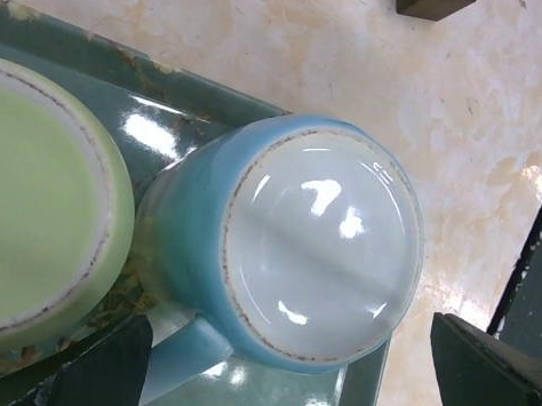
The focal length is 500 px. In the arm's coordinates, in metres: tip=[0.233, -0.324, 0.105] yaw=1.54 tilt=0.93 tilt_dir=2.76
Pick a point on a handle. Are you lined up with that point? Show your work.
Handle: pixel (194, 349)
Spot straight below the gripper: (289, 327)
Offset right in the image ≈ -0.029 m
Offset up in the image ≈ -0.005 m
Image right, in the arm's axes = (cos(yaw), sin(yaw)) = (cos(1.54), sin(1.54)) = (0.031, 1.000)
Image up, in the arm's axes = (-sin(yaw), cos(yaw)) = (-1.000, 0.031)
Move = offset right × image right + offset up × image up = -0.029 × (0.031, 1.000) + (-0.005) × (-1.000, 0.031) = (0.004, -0.029) m
Goal = tip + move = (0.233, -0.324) + (0.004, -0.029) = (0.237, -0.353) m
Distance to move = √(0.004² + (-0.029)²) = 0.029 m
Lined up (within 0.02 m)? 0.029 ≥ 0.02, so no
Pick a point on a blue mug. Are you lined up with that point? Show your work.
Blue mug: pixel (279, 233)
Spot straight below the gripper: (289, 327)
Offset right in the image ≈ -0.005 m
Offset up in the image ≈ 0.027 m
Image right, in the arm's axes = (cos(yaw), sin(yaw)) = (cos(1.54), sin(1.54)) = (0.031, 1.000)
Image up, in the arm's axes = (-sin(yaw), cos(yaw)) = (-1.000, 0.031)
Move = offset right × image right + offset up × image up = -0.005 × (0.031, 1.000) + 0.027 × (-1.000, 0.031) = (-0.027, -0.004) m
Goal = tip + move = (0.233, -0.324) + (-0.027, -0.004) = (0.206, -0.328) m
Distance to move = √((-0.027)² + (-0.004)²) = 0.027 m
Lined up (within 0.02 m)? 0.027 ≥ 0.02, so no
